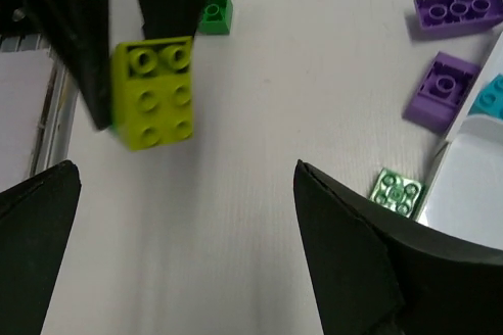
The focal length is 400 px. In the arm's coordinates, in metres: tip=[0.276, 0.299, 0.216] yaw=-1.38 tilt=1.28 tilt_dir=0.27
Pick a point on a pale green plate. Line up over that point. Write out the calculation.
Pale green plate: pixel (398, 191)
Where the gripper would land: (256, 236)
Offset right in the picture ≈ 0.109 m
Offset up in the picture ≈ 0.027 m
Picture right, in the arm's axes = (cos(yaw), sin(yaw)) = (cos(-1.38), sin(-1.38)) = (0.190, -0.982)
Picture up, in the arm's axes = (-sin(yaw), cos(yaw)) = (0.982, 0.190)
Move = offset right * picture right + offset up * picture up = 0.109 * (0.190, -0.982) + 0.027 * (0.982, 0.190) = (0.047, -0.102) m
Goal = tip + move = (0.276, 0.299) + (0.047, -0.102) = (0.323, 0.197) m
Length of the move = sqrt(0.047^2 + (-0.102)^2) = 0.112 m
Lined up before moving (within 0.02 m)? 0.112 >= 0.02, so no
